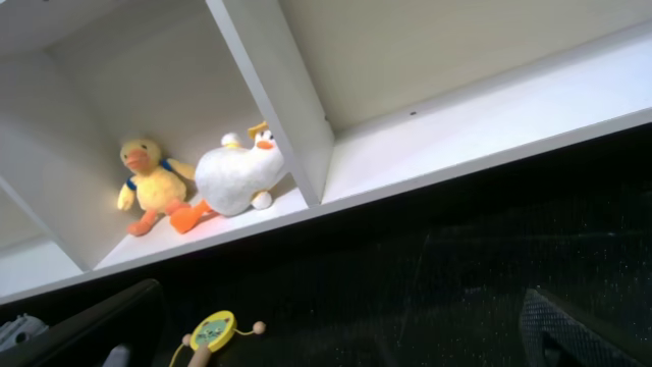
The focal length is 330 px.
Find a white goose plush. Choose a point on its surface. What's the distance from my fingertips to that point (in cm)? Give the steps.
Where the fingertips would meet: at (325, 305), depth ≈ 9.7 cm
White goose plush: at (238, 172), depth ≈ 34.5 cm
Ahead = object depth - fingertip depth = 34.5 - 9.7 = 24.8 cm
Right of the fingertips ≈ -8.8 cm
Down from the fingertips ≈ -4.9 cm
Total distance = sqrt(ahead^2 + right^2 + down^2) = sqrt(24.8^2 + (-8.8)^2 + (-4.9)^2) = 26.8 cm
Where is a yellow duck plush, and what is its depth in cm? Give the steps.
Position in the image: (155, 185)
Edge pixels: (153, 225), (158, 146)
Size in the image = sqrt((158 - 153)^2 + (225 - 146)^2) = 79 px
Real size ≈ 11.0 cm
Depth = focal length * real size / size in the image = 330 * 11.0 / 79 = 45.9 cm
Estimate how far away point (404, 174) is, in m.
0.31
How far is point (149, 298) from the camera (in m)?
0.08
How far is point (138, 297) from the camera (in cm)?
8.1
